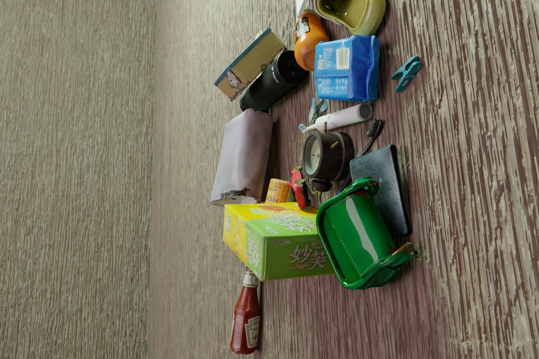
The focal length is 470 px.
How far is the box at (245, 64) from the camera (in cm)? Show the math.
Opposite edges: (277, 36), (222, 92)
Physical span: about 16.7 cm
Apparent span = sqrt((277 - 222)^2 + (92 - 36)^2) = 78 px
Depth = focal length * physical span / apparent span = 470 * 16.7 / 78 = 100.6 cm
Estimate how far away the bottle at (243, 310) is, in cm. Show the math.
Opposite edges: (251, 271), (242, 354)
Physical span: about 18.8 cm
Apparent span = sqrt((251 - 242)^2 + (354 - 271)^2) = 83 px
Depth = focal length * physical span / apparent span = 470 * 18.8 / 83 = 106.5 cm
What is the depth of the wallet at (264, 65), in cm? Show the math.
Opposite edges: (262, 32), (257, 77)
Physical span: about 11.0 cm
Apparent span = sqrt((262 - 257)^2 + (77 - 32)^2) = 45 px
Depth = focal length * physical span / apparent span = 470 * 11.0 / 45 = 114.9 cm
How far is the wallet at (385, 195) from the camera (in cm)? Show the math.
Opposite edges: (380, 148), (395, 236)
Physical span: about 12.3 cm
Apparent span = sqrt((395 - 380)^2 + (236 - 148)^2) = 89 px
Depth = focal length * physical span / apparent span = 470 * 12.3 / 89 = 65.0 cm
